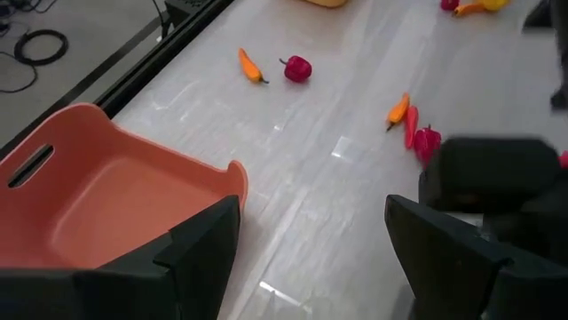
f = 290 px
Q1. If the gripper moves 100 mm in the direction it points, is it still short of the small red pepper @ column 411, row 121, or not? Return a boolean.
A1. true

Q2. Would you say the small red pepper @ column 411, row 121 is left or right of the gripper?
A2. right

